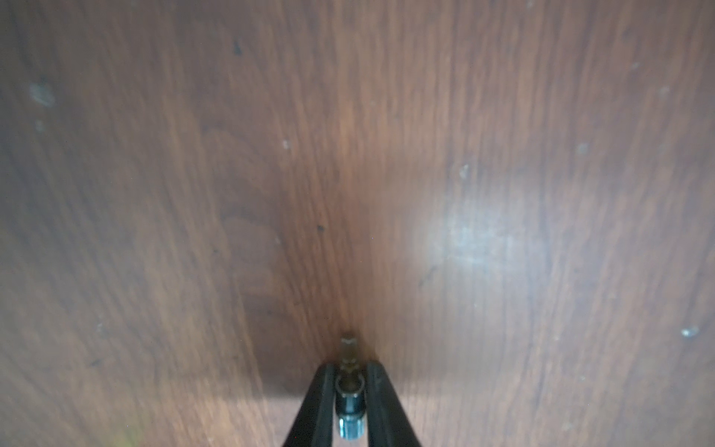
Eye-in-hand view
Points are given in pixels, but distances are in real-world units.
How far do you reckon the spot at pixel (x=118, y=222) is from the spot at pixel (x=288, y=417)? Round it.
0.09 m

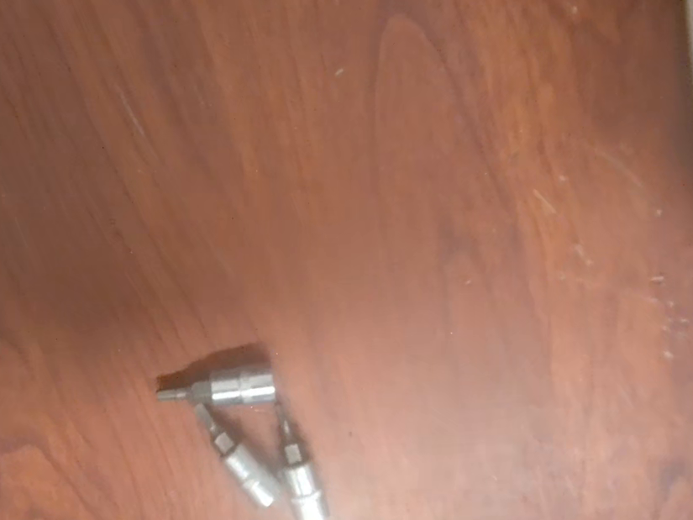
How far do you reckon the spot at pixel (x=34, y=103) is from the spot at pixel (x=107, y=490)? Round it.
0.11 m

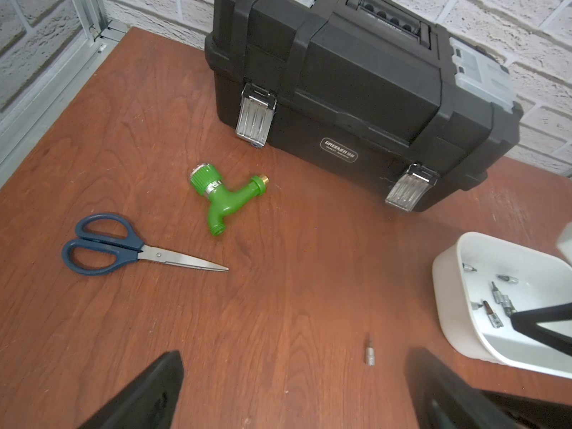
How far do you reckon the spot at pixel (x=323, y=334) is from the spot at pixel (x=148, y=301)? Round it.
0.20 m

